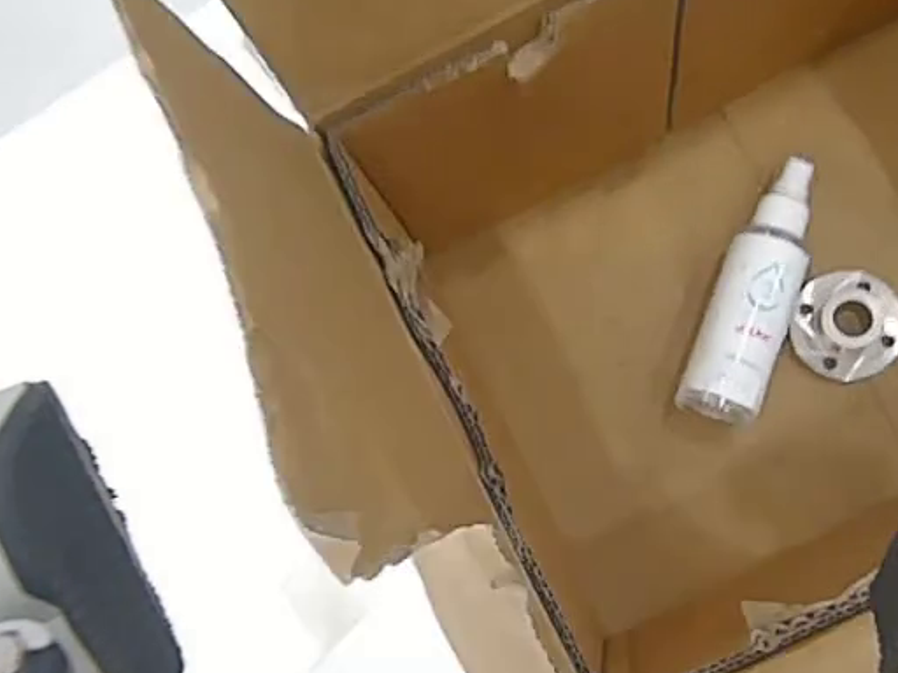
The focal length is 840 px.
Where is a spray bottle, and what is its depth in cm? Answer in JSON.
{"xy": [753, 305], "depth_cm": 40.0}
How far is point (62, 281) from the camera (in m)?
0.49
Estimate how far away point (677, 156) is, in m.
0.45
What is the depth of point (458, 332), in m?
0.45
